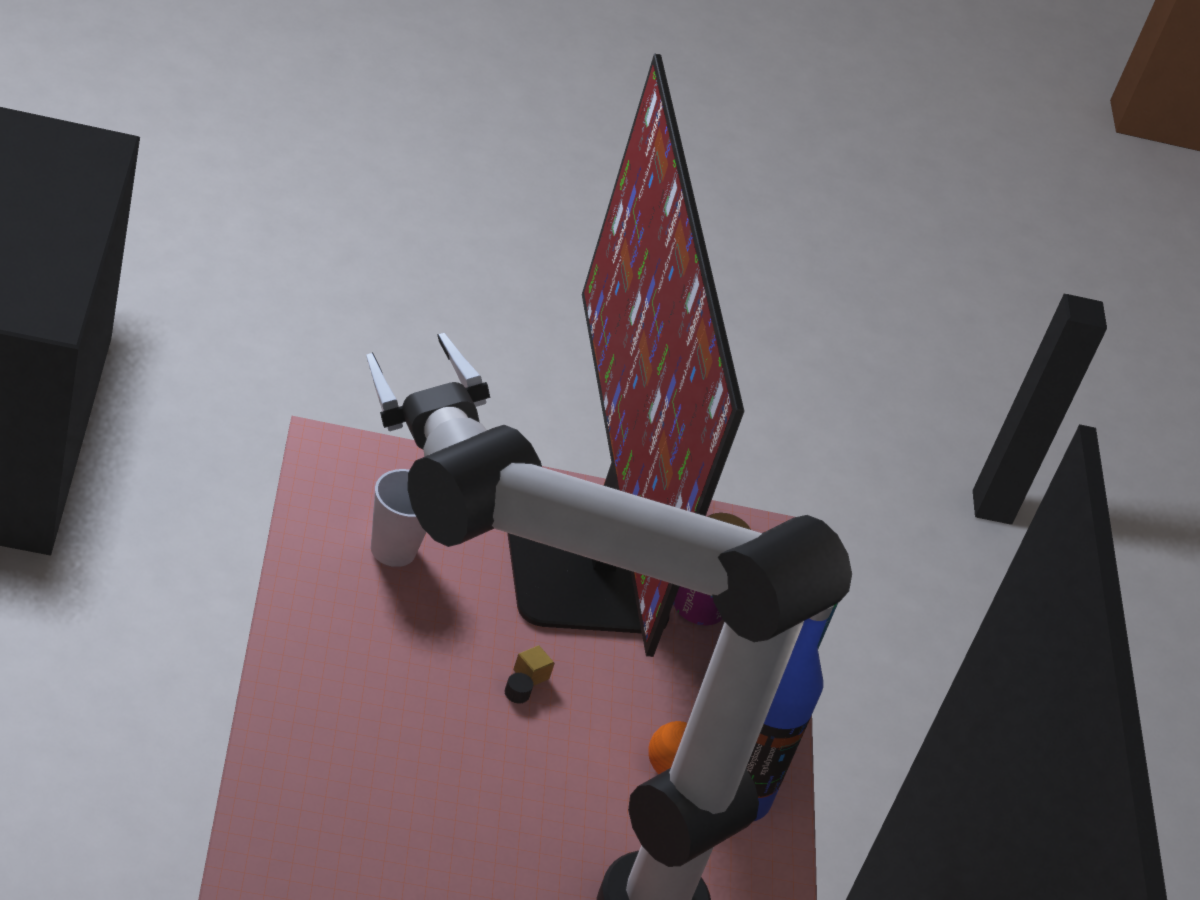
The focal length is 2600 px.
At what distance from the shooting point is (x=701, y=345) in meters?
2.497

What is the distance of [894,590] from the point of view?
169.02 inches

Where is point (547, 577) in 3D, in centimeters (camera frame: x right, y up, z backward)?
(-5.7, -14.0, -284.3)

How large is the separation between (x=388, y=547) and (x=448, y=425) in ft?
1.558

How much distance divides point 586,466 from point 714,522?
82.48 inches

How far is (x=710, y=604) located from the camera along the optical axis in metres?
2.830

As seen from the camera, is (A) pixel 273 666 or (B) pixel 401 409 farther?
(A) pixel 273 666

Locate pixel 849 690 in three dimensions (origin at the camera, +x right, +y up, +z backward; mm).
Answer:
(394, -380, -4103)

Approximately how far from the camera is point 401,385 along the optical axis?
437.3cm

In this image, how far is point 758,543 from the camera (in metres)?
2.211

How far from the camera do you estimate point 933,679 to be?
416.4cm

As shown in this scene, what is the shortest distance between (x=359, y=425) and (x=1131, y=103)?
2.002 metres

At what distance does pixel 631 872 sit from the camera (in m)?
2.521

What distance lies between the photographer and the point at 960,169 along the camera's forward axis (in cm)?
523.2

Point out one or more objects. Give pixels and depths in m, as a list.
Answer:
- cube (534, 664): 2.721 m

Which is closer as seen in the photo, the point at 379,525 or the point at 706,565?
the point at 706,565

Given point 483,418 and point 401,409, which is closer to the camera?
point 401,409

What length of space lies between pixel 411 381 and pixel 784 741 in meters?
1.914
